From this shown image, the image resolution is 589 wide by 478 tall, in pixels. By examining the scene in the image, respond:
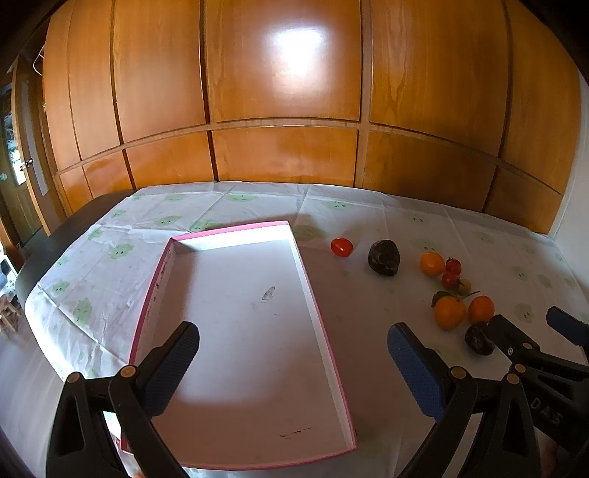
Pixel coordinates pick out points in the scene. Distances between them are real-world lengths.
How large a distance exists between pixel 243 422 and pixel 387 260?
254 mm

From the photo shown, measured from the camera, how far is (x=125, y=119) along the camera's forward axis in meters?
0.495

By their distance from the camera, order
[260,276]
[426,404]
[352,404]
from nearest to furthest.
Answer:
1. [426,404]
2. [352,404]
3. [260,276]

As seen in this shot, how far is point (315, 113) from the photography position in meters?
0.438

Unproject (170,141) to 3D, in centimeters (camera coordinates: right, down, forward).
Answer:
(-36.3, -34.3, 53.8)

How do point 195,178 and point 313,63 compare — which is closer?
point 313,63

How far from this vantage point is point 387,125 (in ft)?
1.380

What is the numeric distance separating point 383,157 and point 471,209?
29.9 cm

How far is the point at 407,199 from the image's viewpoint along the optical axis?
48.4 centimetres

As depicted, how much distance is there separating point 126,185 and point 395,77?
0.934 m

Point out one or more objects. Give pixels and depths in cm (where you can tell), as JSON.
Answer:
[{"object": "doorway", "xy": [14, 165]}, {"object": "shallow pink-rimmed white tray", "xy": [323, 346], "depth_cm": 19.3}]

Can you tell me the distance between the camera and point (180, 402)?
0.524 ft

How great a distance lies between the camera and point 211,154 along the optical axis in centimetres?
55.4

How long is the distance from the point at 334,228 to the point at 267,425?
0.313m

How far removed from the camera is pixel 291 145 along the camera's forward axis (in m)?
0.501

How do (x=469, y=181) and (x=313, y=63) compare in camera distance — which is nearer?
(x=313, y=63)

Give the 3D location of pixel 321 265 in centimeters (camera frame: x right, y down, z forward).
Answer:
(3.9, 1.3, 31.0)

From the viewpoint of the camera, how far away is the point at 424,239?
0.363 metres
